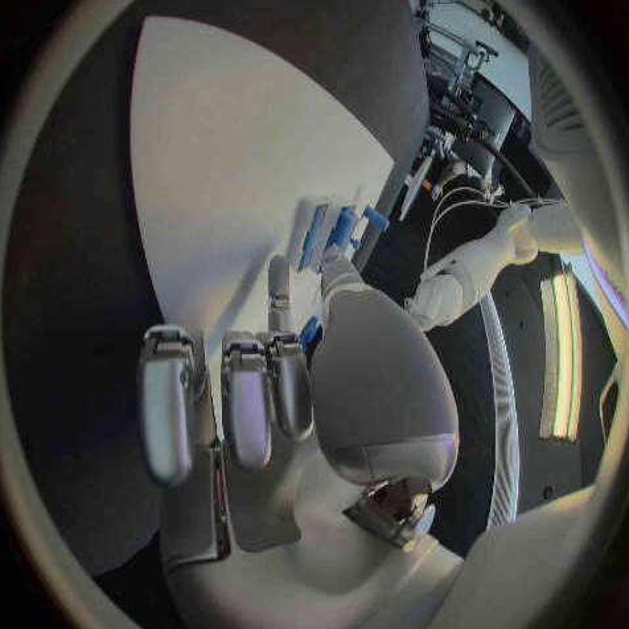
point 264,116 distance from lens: 6.6 cm.
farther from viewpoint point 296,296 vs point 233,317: Point 296,296.
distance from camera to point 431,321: 33.8 cm.
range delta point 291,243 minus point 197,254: 7.2 cm.
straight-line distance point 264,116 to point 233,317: 11.5 cm.
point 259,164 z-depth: 8.2 cm.
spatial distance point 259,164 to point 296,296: 15.7 cm.
